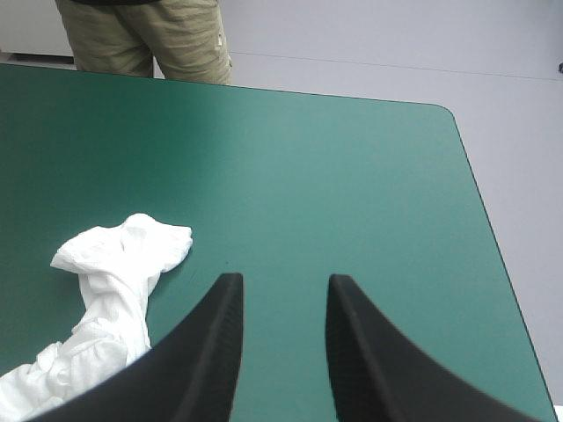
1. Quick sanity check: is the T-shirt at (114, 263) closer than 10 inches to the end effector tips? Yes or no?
no
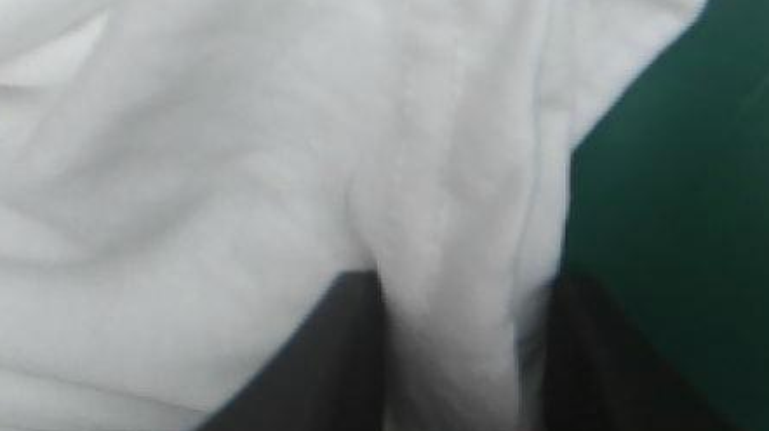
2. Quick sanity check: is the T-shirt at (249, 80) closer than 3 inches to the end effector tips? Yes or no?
yes
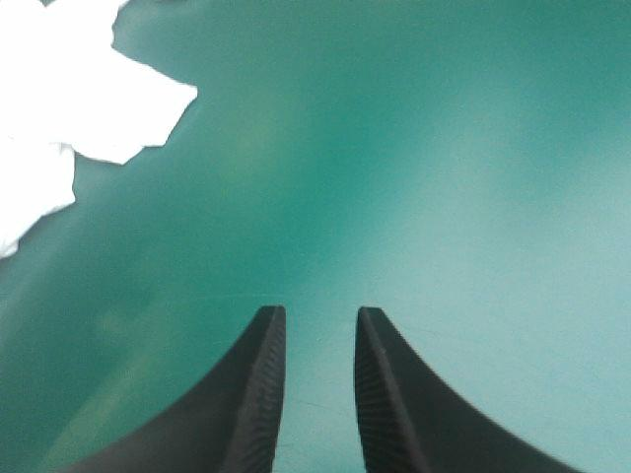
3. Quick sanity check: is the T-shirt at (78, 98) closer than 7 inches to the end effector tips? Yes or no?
no
